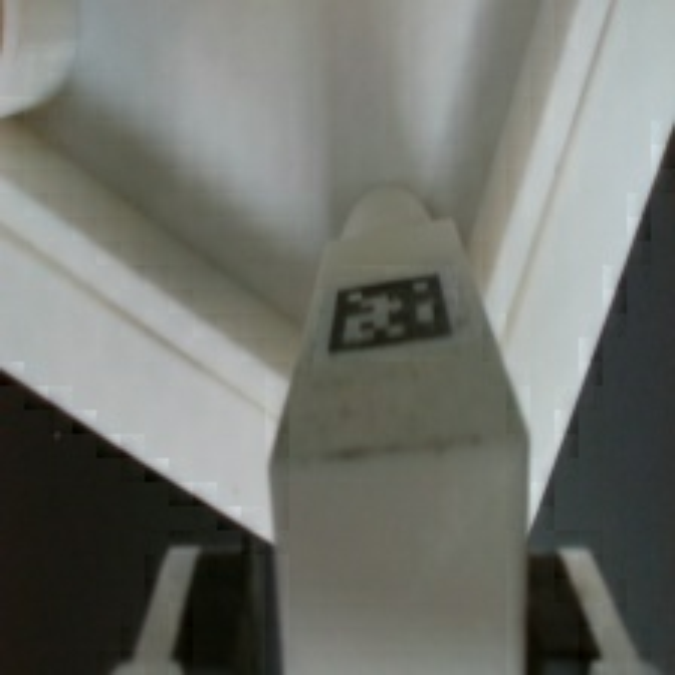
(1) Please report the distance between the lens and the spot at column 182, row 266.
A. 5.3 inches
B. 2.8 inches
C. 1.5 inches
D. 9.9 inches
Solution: A
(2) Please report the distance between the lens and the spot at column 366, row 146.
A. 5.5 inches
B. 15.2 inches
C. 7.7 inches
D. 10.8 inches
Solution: A
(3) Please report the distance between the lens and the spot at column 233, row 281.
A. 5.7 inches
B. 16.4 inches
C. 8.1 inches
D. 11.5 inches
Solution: A
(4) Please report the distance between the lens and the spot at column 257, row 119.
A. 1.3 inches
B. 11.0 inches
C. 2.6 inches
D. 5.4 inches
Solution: D
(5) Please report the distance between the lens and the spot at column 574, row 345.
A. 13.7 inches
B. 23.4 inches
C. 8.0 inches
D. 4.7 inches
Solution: D
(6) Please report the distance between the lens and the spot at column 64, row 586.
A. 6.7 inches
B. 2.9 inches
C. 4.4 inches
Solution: A
